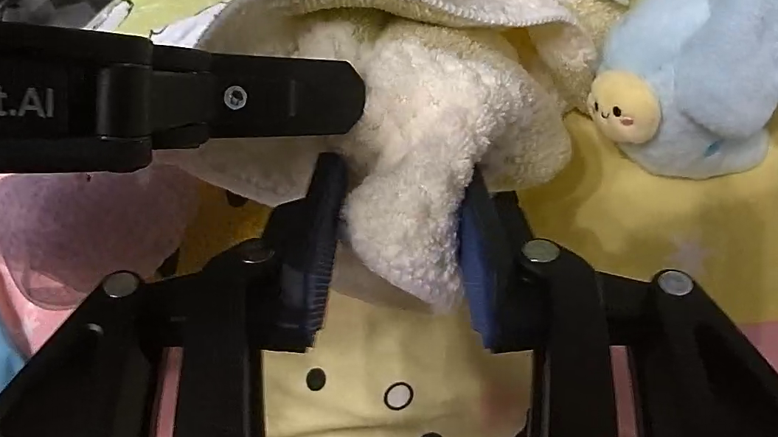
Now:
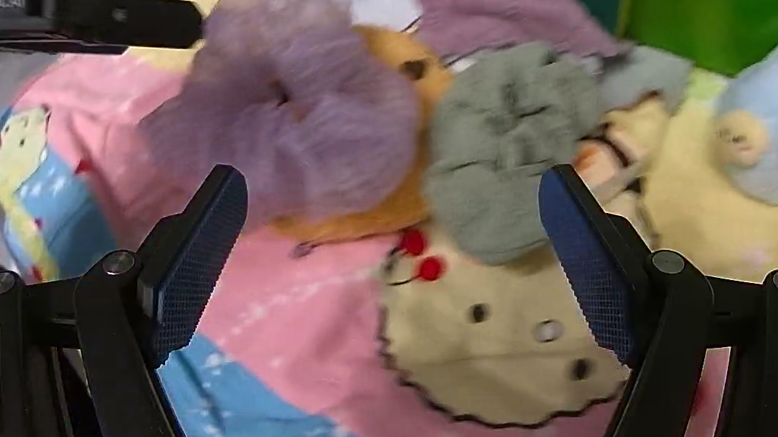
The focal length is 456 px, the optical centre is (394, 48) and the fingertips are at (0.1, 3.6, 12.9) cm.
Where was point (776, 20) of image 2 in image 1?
out of view
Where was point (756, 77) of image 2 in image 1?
[628, 23]
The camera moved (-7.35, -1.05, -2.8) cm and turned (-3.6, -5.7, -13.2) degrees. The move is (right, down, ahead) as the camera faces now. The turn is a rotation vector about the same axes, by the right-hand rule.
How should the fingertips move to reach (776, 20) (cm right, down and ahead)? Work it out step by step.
Same point in image 1: out of view, so can't triangulate
Estimated depth ≈ 19.3 cm
Right of the camera ≈ 22.0 cm
Down from the camera ≈ -1.7 cm
Offset = (right, down, depth) - fingertips = (22.0, -1.7, 19.3) - (0.1, 3.6, 12.9) = (21.9, -5.3, 6.4) cm
If I closed now, would that point be between the fingertips? no
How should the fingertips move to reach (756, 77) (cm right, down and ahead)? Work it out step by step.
Same point in image 1: (628, 23)
Lens distortion: too large to triangulate
Estimated depth ≈ 16.6 cm
Right of the camera ≈ 17.2 cm
Down from the camera ≈ 1.4 cm
Offset = (right, down, depth) - fingertips = (17.2, 1.4, 16.6) - (0.1, 3.6, 12.9) = (17.1, -2.2, 3.7) cm
If I closed now, would that point be between the fingertips? no
